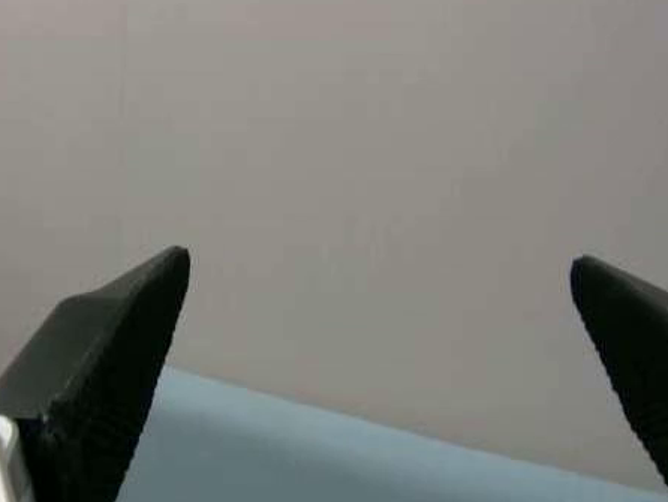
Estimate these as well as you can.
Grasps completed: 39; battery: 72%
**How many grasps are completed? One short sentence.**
39 grasps have been completed.

**Find the distance between point (66, 128) and the wall at (388, 134). A rough figure will do.**
770 millimetres

**What depth does the camera see the wall at (388, 134) at? A rough figure will do.**
855 millimetres

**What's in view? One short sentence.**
Two black gripper fingers, a plain grey surface and a light blue area below it are in view.

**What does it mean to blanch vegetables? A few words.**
Boil briefly, then chill quickly

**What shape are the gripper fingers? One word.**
Tapered

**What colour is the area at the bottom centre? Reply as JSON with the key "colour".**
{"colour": "light blue"}

